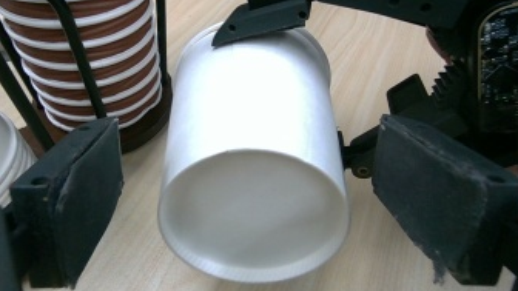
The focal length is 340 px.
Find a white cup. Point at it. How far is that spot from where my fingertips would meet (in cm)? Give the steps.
Where the fingertips would meet: pixel (250, 132), depth: about 11.4 cm
White cup: pixel (253, 171), depth: about 7.9 cm
Ahead = object depth - fingertip depth = 7.9 - 11.4 = -3.5 cm
Right of the fingertips: about -0.2 cm
Down from the fingertips: about 0.7 cm
Total distance = sqrt(ahead^2 + right^2 + down^2) = sqrt((-3.5)^2 + (-0.2)^2 + 0.7^2) = 3.6 cm
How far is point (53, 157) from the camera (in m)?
0.087
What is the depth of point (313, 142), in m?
0.080
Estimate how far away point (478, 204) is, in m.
0.073
